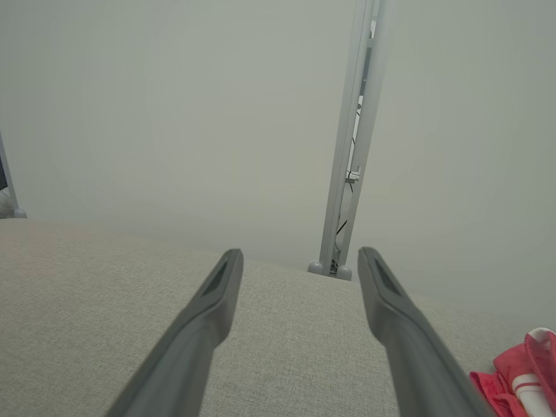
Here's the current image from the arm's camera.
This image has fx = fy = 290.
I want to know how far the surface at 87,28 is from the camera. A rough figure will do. approximately 71 centimetres
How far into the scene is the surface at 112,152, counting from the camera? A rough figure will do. approximately 79 centimetres
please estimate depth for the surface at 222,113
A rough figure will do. approximately 69 centimetres
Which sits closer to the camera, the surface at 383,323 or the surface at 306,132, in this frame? the surface at 383,323
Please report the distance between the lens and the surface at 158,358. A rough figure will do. approximately 6 centimetres
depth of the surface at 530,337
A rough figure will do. approximately 24 centimetres
